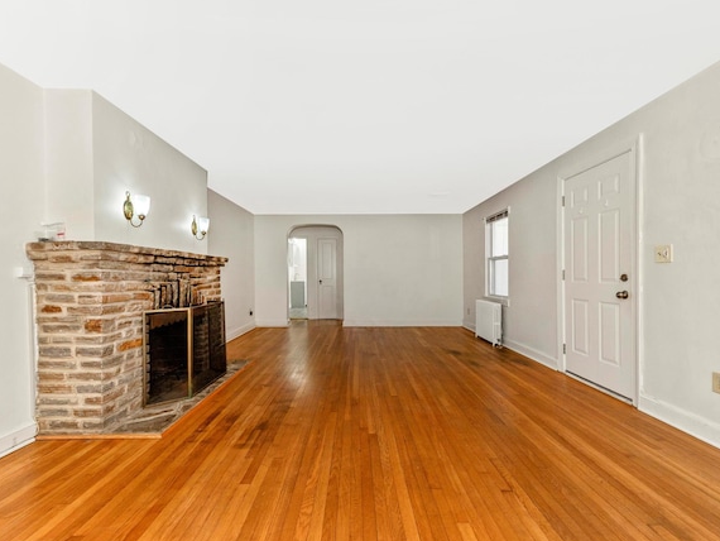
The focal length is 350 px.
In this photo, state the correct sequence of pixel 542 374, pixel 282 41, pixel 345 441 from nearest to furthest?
1. pixel 282 41
2. pixel 345 441
3. pixel 542 374

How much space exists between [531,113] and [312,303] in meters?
6.95

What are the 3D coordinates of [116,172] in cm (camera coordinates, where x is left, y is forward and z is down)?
(191, 278, -77)

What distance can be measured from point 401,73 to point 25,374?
3199mm

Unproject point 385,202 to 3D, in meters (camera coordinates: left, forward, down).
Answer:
(-0.45, 6.26, -1.18)

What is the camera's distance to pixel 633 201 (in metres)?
2.97

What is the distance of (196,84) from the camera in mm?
2423

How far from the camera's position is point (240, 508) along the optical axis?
170 cm

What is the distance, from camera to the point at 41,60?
218 centimetres

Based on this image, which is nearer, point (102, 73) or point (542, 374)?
point (102, 73)

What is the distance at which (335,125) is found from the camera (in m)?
3.07

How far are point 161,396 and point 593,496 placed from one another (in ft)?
10.3

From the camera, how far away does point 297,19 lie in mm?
1818

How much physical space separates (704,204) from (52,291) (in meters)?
4.45

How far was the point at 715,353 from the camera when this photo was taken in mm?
2316

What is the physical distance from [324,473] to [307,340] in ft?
13.5

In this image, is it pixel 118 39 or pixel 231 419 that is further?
pixel 231 419

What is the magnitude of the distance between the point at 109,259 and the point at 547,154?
4240 mm

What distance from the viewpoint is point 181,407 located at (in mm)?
2901

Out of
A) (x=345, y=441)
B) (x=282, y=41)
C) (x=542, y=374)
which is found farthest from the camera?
(x=542, y=374)

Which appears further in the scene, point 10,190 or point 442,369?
point 442,369

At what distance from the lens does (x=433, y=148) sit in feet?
12.0

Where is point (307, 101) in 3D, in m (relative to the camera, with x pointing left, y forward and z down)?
(0.39, 2.65, -1.25)
